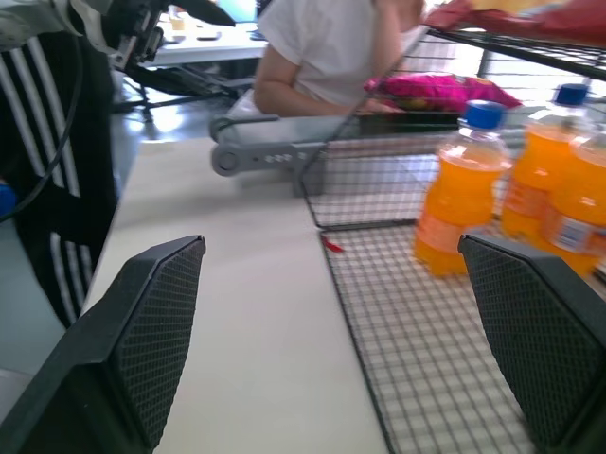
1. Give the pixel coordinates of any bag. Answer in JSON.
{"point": [436, 92]}
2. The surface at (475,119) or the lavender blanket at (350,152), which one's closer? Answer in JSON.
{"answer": null}
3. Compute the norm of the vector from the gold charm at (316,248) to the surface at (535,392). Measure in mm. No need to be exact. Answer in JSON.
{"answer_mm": null}
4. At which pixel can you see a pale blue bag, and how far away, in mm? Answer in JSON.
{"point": null, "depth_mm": null}
